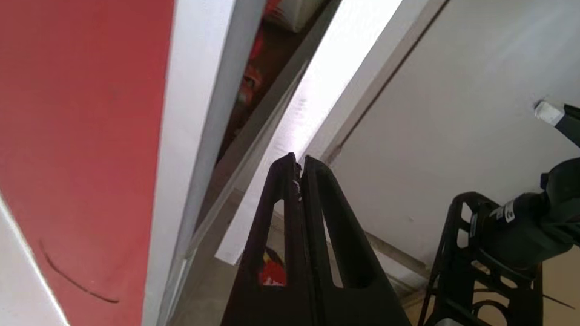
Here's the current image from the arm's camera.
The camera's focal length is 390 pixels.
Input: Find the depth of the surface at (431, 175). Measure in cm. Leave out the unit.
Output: 111.0
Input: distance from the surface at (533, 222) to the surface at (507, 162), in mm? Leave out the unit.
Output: 574
